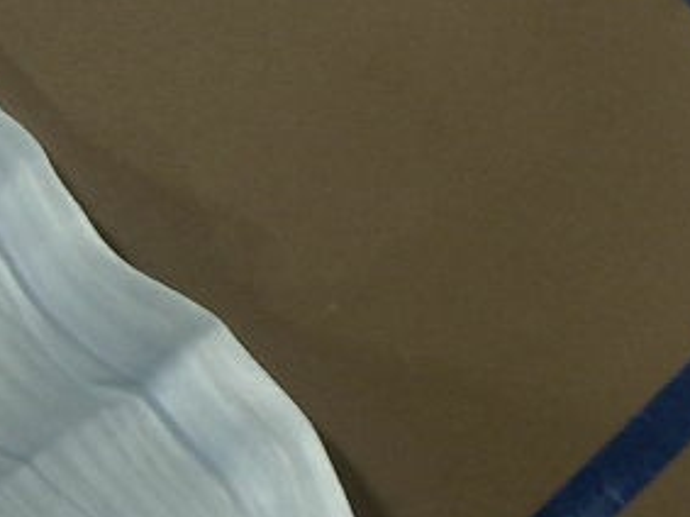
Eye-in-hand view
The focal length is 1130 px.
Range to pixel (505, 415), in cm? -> Approximately 20.4 cm.
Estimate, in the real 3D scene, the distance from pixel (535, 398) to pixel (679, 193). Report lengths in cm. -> Approximately 4.4 cm.
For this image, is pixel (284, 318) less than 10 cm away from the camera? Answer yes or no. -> No.
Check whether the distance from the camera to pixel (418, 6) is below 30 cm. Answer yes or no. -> Yes.
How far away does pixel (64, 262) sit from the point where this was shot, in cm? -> Approximately 20.4 cm.
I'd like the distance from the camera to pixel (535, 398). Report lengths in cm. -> Approximately 20.3 cm.
